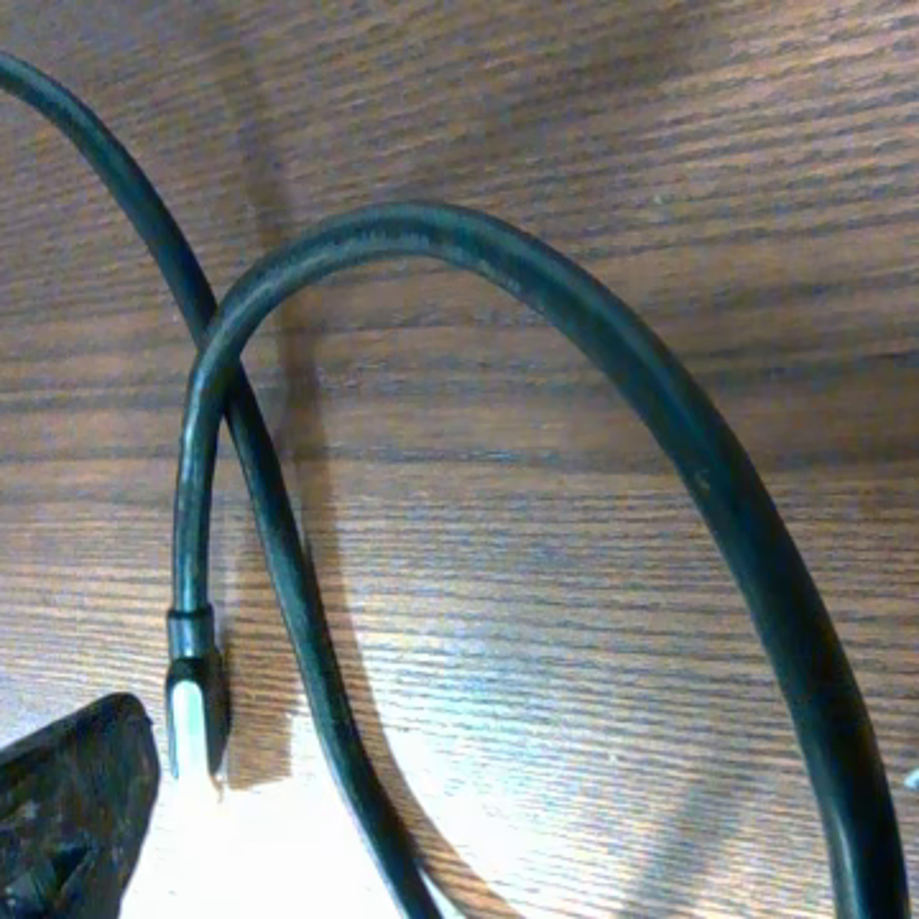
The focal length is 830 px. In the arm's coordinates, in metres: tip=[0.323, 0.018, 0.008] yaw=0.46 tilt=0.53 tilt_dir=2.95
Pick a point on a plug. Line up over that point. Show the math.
Plug: pixel (195, 685)
Where the gripper would land: (632, 686)
Gap right in the picture ≈ -0.081 m
Gap up in the picture ≈ -0.012 m
Picture right, in the arm's axes = (cos(yaw), sin(yaw)) = (cos(0.46), sin(0.46)) = (0.896, 0.444)
Picture up, in the arm's axes = (-sin(yaw), cos(yaw)) = (-0.444, 0.896)
Move = gap right · picture right + gap up · picture up = -0.081 · (0.896, 0.444) + (-0.012) · (-0.444, 0.896) = (-0.067, -0.047) m
Goal = tip + move = (0.323, 0.018) + (-0.067, -0.047) = (0.256, -0.029) m
Distance to move = √((-0.067)² + (-0.047)²) = 0.082 m
Lined up already (within 0.02 m)? 0.082 ≥ 0.02, so no
